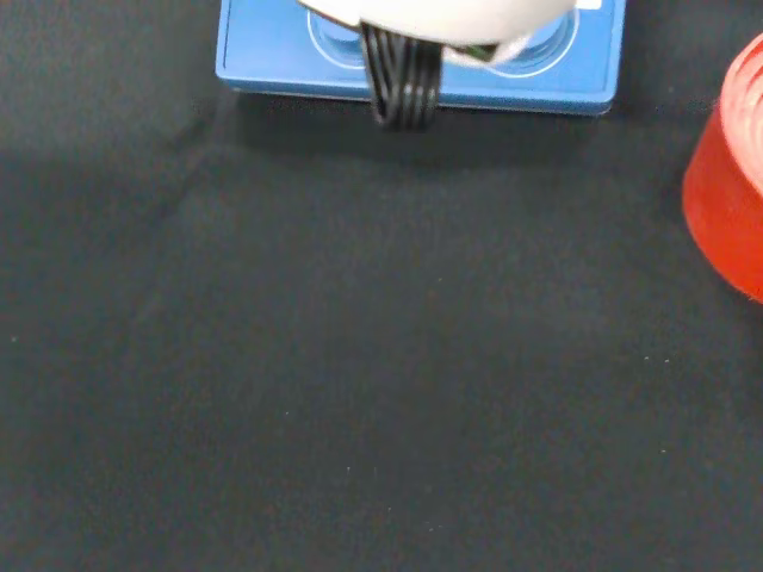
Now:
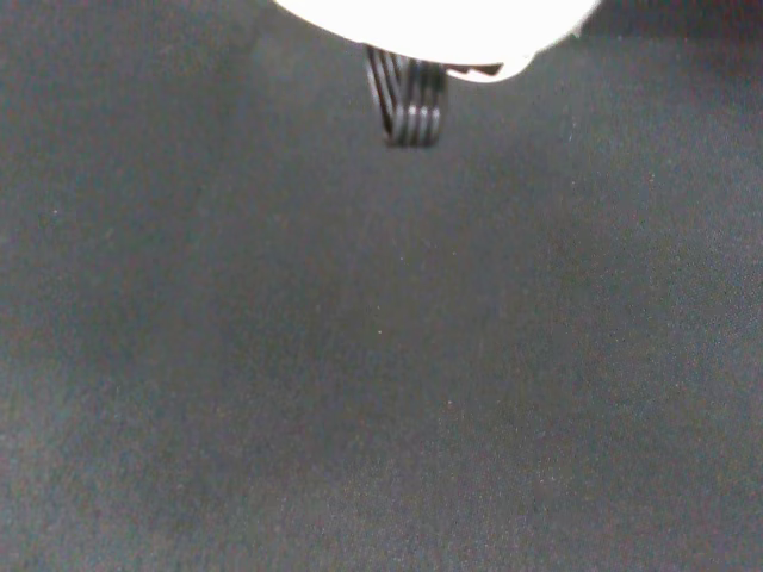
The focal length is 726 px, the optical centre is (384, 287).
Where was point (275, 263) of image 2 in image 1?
[196, 360]
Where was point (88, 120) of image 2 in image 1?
[42, 260]
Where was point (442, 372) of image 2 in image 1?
[340, 438]
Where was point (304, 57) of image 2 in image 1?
[221, 199]
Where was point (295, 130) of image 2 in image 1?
[213, 254]
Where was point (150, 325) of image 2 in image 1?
[86, 422]
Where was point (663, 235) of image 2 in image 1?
[513, 310]
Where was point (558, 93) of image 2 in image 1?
[422, 210]
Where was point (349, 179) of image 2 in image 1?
[258, 287]
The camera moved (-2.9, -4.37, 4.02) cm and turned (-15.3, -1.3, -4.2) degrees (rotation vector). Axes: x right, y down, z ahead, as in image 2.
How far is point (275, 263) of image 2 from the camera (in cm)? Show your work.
In image 1: (196, 360)
Lens distortion: small
With the camera's turn undone = (196, 360) rotated by (15.3, 1.3, 4.2) degrees = (214, 151)
Disparity in y = 151 - 263 = -112 px
Pixels from centre = 151 - 287 = -136 px
Depth = (focal length * move down - pixels from centre * move ahead) / disparity = (726 * (-4.37) - (-136) * 4.02) / (-112) = (-3172.62 - (-546.72)) / (-112) = -2625.9 / (-112) = 23.4 cm
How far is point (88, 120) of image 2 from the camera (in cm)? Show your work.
In image 1: (42, 260)
Lens distortion: small
With the camera's turn undone = (42, 260) rotated by (15.3, 1.3, 4.2) degrees = (55, 34)
Disparity in y = 34 - 120 = -86 px
Pixels from centre = 34 - 287 = -253 px
Depth = (focal length * move down - pixels from centre * move ahead) / disparity = (726 * (-4.37) - (-253) * 4.02) / (-86) = (-3172.62 - (-1017.06)) / (-86) = -2155.56 / (-86) = 25.1 cm
